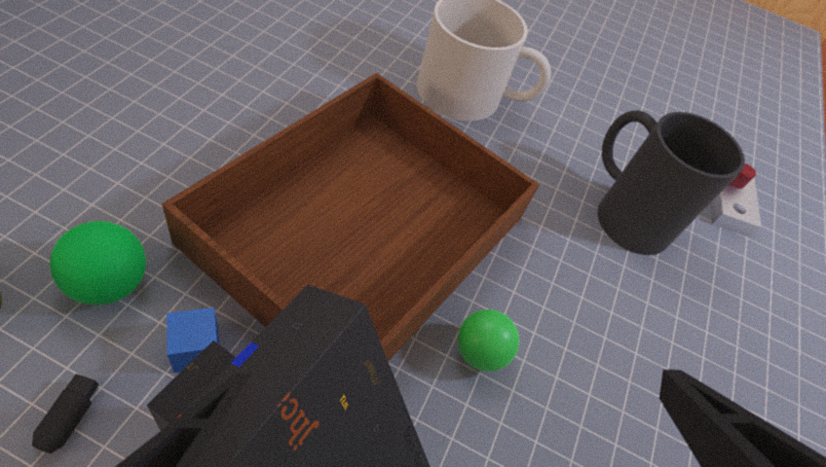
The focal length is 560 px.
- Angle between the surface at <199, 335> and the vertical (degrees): 90 degrees
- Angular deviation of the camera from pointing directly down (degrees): 38 degrees
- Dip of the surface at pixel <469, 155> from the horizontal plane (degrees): 90 degrees
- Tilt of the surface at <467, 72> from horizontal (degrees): 90 degrees
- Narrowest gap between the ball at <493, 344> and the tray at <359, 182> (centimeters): 2.3 cm
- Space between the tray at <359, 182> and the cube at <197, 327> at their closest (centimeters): 2.2 cm
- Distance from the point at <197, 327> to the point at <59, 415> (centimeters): 8.6 cm
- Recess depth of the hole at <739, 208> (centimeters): 0.5 cm
